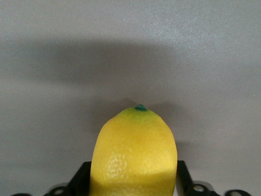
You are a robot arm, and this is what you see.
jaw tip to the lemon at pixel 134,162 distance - 5 cm
